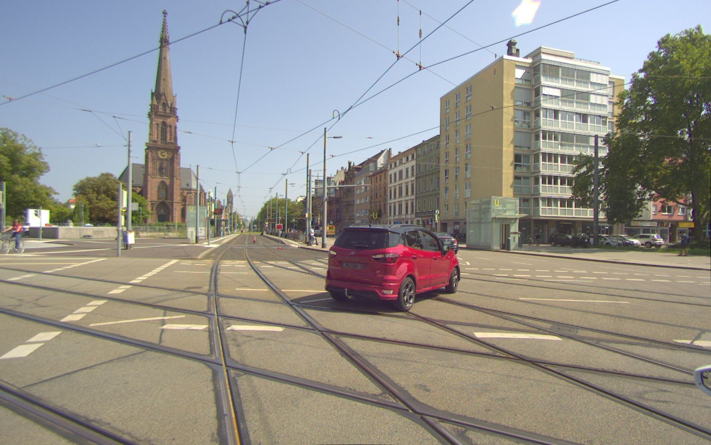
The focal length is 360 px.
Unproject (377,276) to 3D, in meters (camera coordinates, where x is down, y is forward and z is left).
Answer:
(0.85, 6.30, -0.33)

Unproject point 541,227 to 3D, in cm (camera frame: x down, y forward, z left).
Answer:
(27, 4798, -2408)

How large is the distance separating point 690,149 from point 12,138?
368ft

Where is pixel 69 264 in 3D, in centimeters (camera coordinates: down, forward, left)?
(145, 1414, 1118)

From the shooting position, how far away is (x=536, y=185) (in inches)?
1815

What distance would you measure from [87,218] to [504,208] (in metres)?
84.8

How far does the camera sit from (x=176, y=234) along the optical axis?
182 ft

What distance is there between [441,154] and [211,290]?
181ft

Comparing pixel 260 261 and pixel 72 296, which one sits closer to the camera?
pixel 72 296

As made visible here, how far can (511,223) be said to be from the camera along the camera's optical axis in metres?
30.9

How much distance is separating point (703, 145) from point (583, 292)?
3893cm

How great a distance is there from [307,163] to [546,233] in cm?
3248

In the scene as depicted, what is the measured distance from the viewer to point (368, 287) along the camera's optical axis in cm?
613

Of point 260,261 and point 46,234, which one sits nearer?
point 260,261

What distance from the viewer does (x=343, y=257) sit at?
21.2ft

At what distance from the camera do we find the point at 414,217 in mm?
69321

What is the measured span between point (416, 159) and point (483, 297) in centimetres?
6272

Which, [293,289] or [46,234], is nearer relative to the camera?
[293,289]

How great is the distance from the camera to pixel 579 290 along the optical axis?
30.6 feet

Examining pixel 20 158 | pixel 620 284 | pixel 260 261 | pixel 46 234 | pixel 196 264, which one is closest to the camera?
pixel 620 284

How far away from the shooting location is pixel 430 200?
6308 centimetres

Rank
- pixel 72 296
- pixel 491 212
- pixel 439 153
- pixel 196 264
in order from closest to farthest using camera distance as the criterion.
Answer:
pixel 72 296
pixel 196 264
pixel 491 212
pixel 439 153

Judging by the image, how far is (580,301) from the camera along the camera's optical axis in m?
7.85
